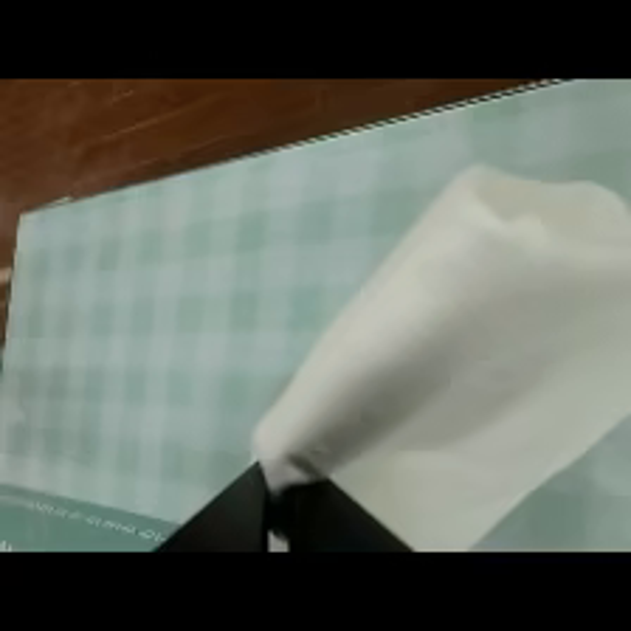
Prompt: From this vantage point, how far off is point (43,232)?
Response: 91.6 cm

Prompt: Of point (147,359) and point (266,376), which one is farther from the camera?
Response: point (147,359)

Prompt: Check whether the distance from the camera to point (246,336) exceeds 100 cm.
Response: no

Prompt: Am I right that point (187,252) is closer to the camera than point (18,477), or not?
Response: yes

